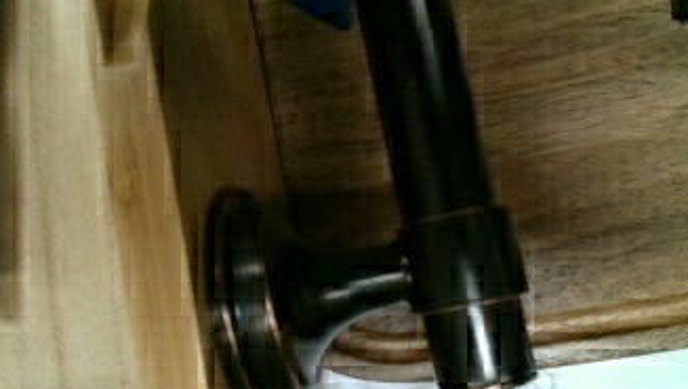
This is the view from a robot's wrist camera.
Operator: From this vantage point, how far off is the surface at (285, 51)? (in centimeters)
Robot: 22.3 centimeters
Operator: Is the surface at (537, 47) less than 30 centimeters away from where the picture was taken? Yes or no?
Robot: yes
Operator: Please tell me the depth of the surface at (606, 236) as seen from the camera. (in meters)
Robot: 0.200 meters
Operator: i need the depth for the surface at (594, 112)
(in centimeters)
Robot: 20.3 centimeters
